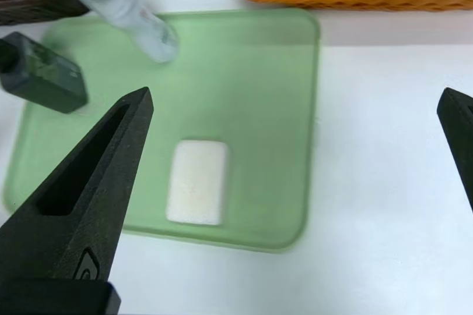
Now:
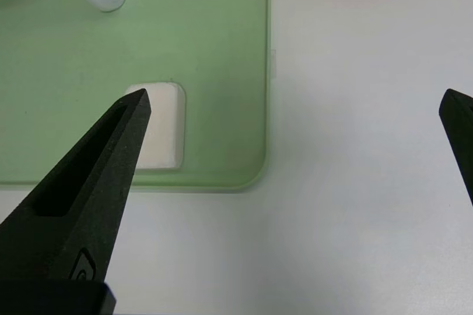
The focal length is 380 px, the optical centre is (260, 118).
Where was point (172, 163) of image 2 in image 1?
[216, 221]
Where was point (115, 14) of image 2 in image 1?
[168, 66]
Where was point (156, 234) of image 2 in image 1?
[194, 286]
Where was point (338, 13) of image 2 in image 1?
[383, 88]
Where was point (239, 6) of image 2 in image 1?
[287, 71]
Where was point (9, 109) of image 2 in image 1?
[63, 147]
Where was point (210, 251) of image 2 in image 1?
[245, 309]
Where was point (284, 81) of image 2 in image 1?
[326, 149]
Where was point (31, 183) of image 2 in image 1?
hidden
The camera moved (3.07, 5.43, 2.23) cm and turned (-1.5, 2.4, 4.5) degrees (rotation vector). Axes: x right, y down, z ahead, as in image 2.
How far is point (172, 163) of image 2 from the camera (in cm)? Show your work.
Same point in image 1: (216, 221)
Lens distortion: small
With the camera's turn undone = (216, 221) rotated by (1.5, -2.4, -4.5) degrees = (208, 215)
Disparity in y = 215 - 163 = 52 px
Pixels from centre = 215 - 118 = 97 px
Depth = (focal length · move down - pixels from centre · move ahead) / disparity = (380 · 5.43 - 97 · 2.23) / 52 = (2063.4 - 216.31) / 52 = 1847.09 / 52 = 35.5 cm
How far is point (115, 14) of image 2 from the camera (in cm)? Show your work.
Same point in image 1: (168, 66)
Lens distortion: small
With the camera's turn undone = (168, 66) rotated by (1.5, -2.4, -4.5) degrees = (146, 63)
Disparity in y = 63 - 14 = 49 px
Pixels from centre = 63 - 118 = -55 px
Depth = (focal length · move down - pixels from centre · move ahead) / disparity = (380 · 5.43 - (-55) · 2.23) / 49 = (2063.4 - (-122.65)) / 49 = 2186.05 / 49 = 44.6 cm
